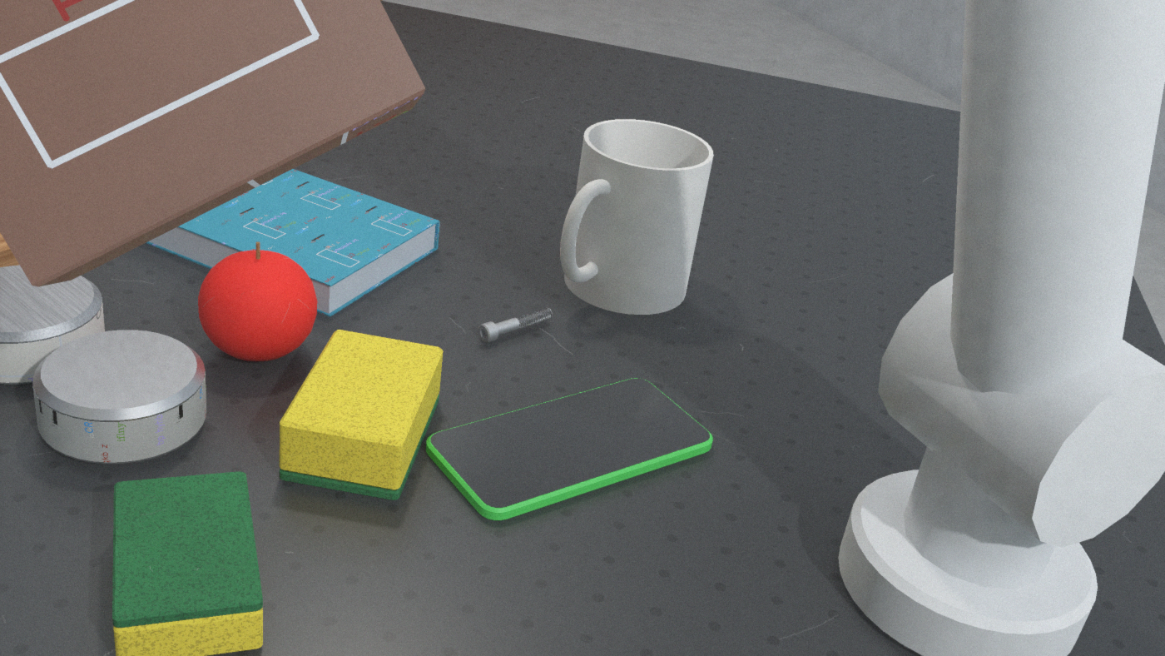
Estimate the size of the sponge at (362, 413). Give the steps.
Actual size ≈ 7.4 cm
Edges: (292, 401), (428, 425)
Apparent size = √((428 − 292)² + (425 − 401)²) = 138 px
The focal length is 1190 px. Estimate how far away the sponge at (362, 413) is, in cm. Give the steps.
Distance from the camera = focal length × actual size / apparent size = 1190 × 7.4 / 138 = 63.8 cm
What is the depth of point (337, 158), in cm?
98.5
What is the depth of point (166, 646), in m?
0.50
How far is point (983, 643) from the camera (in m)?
0.55
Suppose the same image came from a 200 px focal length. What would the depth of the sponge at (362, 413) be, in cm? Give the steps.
Distance from the camera = focal length × actual size / apparent size = 200 × 7.4 / 138 = 10.7 cm
